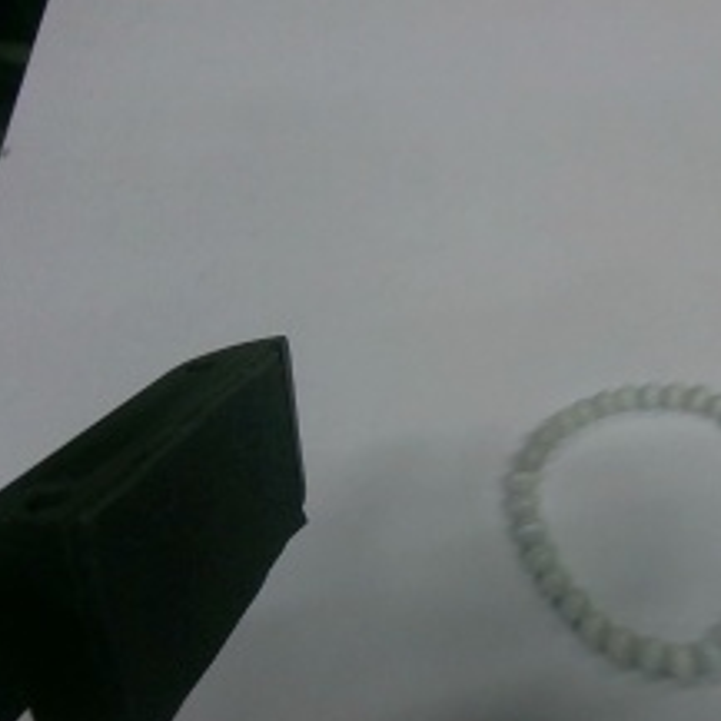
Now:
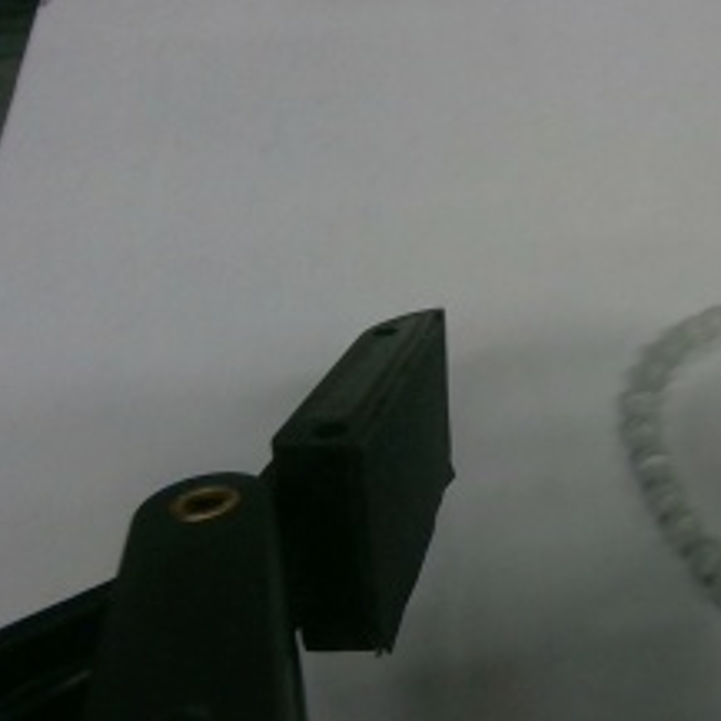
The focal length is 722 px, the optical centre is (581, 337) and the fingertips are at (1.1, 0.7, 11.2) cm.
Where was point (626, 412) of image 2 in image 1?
[508, 490]
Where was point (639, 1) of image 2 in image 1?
[524, 137]
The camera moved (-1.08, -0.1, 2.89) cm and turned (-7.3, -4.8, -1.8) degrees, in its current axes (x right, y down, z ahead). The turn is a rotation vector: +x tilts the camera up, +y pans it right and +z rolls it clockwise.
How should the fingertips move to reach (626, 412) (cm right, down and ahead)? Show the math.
Match in image 1: (508, 490)
Lens distortion: small
With the camera's turn undone = (508, 490) rotated by (7.3, 4.8, 1.8) degrees = (566, 394)
Disparity in x = 566 - 626 = -60 px
Pixels from centre = 566 - 581 = -15 px
Depth = (focal length * move right - pixels from centre * move ahead) / disparity = (722 * (-1.08) - (-15) * 2.89) / (-60) = (-779.76 - (-43.35)) / (-60) = -736.41 / (-60) = 12.3 cm
Right of the camera = (x - centre x) * depth / focal length = (626 - 581) * 12.3 / 722 = 0.8 cm
Down from the camera = (y - centre y) * depth / focal length = (412 - 337) * 12.3 / 722 = 1.3 cm
From the fingertips = (right, down, depth) - fingertips = (0.8, 1.3, 12.3) - (1.1, 0.7, 11.2) = (-0.3, 0.6, 1.1) cm
Would closing now pinch that exact spot? maybe
